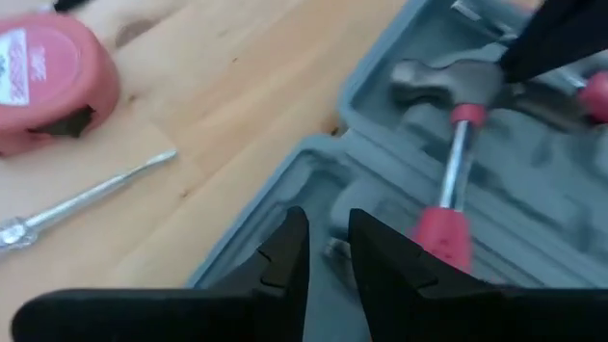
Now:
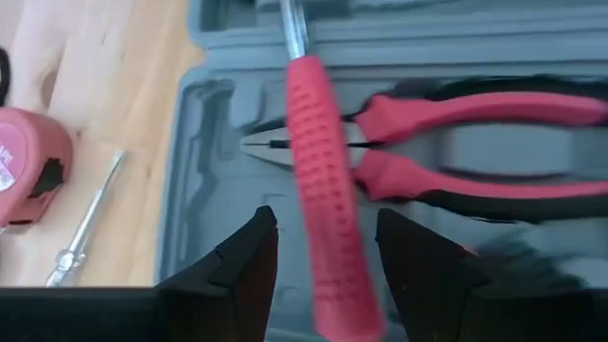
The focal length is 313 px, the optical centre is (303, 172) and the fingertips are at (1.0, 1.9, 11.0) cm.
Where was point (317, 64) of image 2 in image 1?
[466, 230]
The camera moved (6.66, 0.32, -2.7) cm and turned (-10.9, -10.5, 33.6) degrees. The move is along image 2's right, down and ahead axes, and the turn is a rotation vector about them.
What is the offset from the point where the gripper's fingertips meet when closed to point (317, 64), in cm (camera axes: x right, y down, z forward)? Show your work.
Match in image 1: (466, 230)
Lens distortion: small
Without the rotation = (466, 230) rotated by (10.9, 10.5, -33.6) degrees = (535, 45)
Shift in x = 535 - 317 = 218 px
Pixels from centre = 535 - 303 = 232 px
Depth = (focal length × move right - pixels from centre × move ahead) / shift = (313 × 6.66 - 232 × (-2.7)) / 218 = (2084.58 - (-626.4)) / 218 = 2710.98 / 218 = 12.4 cm
Right of the camera = (x - centre x) × depth / focal length = (317 - 303) × 12.4 / 313 = 0.6 cm
Down from the camera = (y - centre y) × depth / focal length = (64 - 172) × 12.4 / 313 = -4.3 cm
From the fingertips = (right, down, depth) - fingertips = (0.6, -4.3, 12.4) - (1.0, 1.9, 11.0) = (-0.4, -6.2, 1.4) cm
Between the fingers? no
